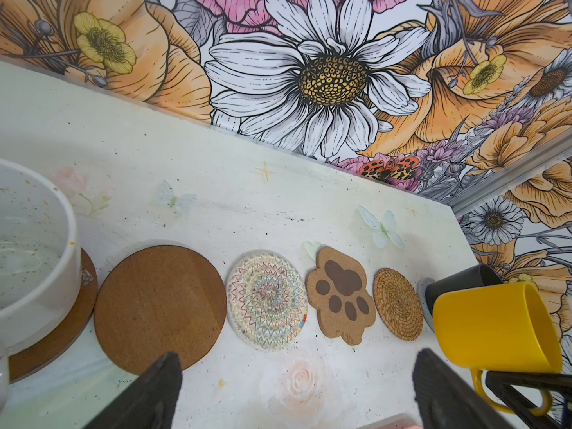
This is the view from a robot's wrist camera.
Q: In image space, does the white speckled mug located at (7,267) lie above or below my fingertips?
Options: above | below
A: above
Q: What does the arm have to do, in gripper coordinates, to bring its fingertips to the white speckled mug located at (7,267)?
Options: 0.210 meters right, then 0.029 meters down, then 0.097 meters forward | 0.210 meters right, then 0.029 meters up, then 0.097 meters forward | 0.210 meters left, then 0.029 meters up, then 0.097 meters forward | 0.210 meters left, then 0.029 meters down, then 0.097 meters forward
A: 0.210 meters left, then 0.029 meters down, then 0.097 meters forward
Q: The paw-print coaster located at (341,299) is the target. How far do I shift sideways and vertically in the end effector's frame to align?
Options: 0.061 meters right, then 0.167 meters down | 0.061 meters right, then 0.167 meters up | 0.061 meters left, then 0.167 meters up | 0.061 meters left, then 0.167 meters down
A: 0.061 meters right, then 0.167 meters down
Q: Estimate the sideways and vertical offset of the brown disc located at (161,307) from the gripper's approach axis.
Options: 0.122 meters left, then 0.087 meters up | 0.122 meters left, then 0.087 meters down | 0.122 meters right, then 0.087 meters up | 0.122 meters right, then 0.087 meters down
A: 0.122 meters left, then 0.087 meters down
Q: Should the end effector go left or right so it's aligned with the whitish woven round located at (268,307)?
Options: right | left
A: left
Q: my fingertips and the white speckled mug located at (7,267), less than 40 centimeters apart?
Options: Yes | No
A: Yes
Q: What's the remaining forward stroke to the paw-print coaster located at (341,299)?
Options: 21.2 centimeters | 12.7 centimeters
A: 21.2 centimeters
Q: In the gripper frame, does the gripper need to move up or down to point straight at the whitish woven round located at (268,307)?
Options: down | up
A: down
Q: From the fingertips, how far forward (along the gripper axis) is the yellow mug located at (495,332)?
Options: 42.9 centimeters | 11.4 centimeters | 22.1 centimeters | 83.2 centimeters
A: 11.4 centimeters
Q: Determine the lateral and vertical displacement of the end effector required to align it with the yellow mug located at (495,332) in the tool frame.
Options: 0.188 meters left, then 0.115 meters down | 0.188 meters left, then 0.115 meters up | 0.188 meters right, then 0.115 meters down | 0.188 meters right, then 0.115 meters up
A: 0.188 meters right, then 0.115 meters down
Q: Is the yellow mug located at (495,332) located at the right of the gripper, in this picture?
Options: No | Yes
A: Yes
